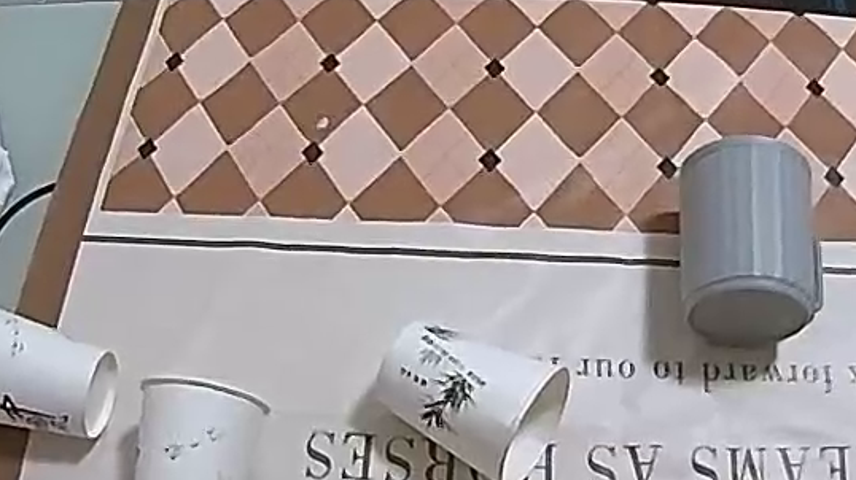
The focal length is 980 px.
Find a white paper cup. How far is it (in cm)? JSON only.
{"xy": [490, 406], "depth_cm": 44.6}
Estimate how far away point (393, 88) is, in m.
0.63
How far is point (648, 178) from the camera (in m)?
0.59
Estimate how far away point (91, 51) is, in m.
0.65
